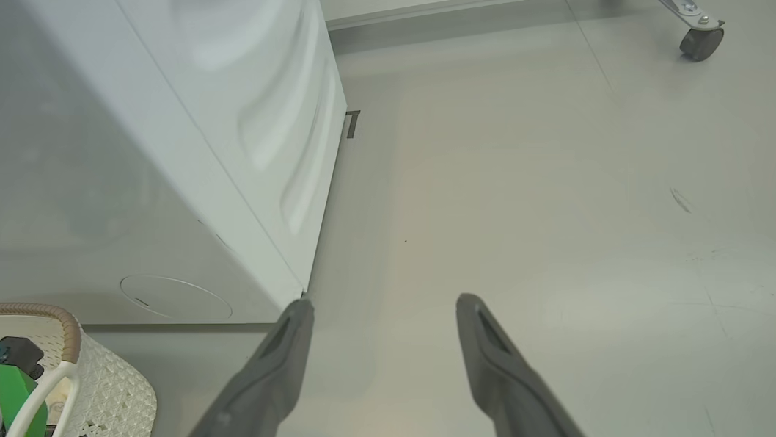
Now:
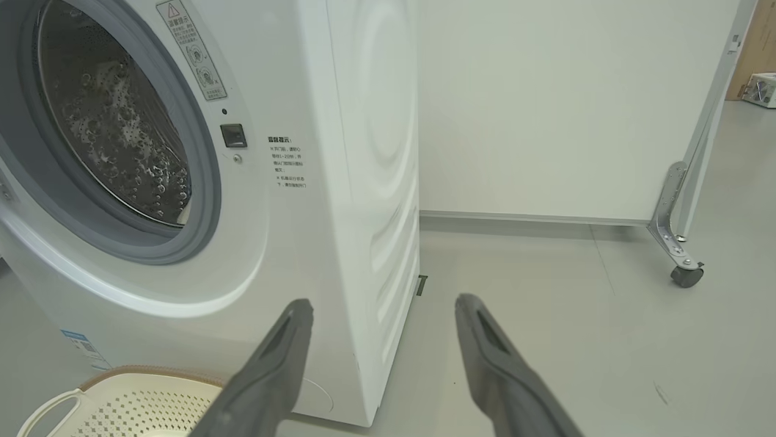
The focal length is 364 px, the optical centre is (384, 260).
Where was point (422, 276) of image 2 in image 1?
[351, 112]
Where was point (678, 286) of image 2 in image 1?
[691, 60]
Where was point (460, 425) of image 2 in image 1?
[418, 292]
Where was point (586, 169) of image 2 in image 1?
out of view
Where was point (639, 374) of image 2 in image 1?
[649, 180]
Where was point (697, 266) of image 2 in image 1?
[717, 24]
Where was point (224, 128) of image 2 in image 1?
out of view
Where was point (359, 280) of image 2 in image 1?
[143, 81]
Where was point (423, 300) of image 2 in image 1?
[358, 142]
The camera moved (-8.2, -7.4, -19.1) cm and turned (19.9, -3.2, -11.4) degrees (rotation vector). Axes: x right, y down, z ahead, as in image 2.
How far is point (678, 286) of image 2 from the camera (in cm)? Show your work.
Same point in image 1: (691, 60)
Lens distortion: too large to triangulate
Depth ≈ 81.7 cm
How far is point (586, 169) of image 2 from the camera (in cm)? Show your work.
Same point in image 1: out of view, so can't triangulate
Depth ≈ 89.4 cm
